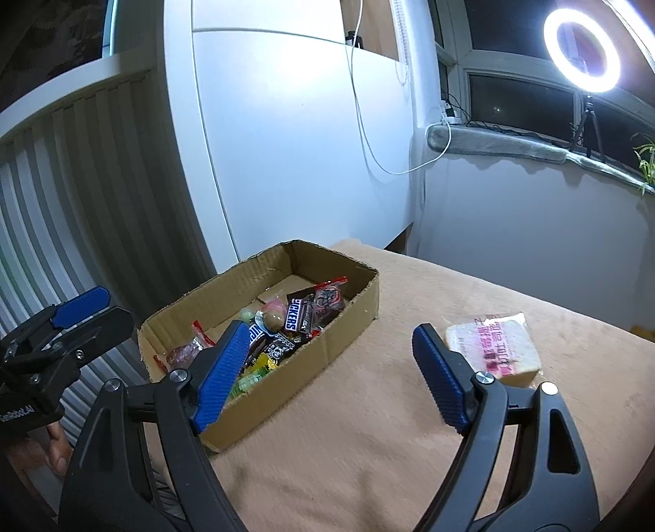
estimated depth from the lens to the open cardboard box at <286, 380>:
19.9 cm
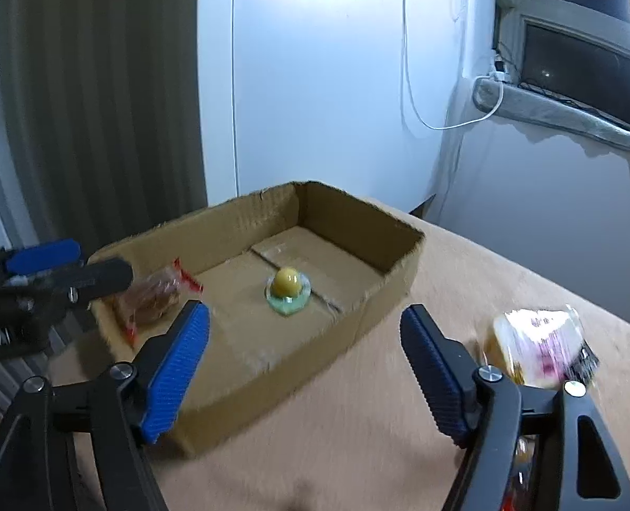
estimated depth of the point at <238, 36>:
23.7 cm
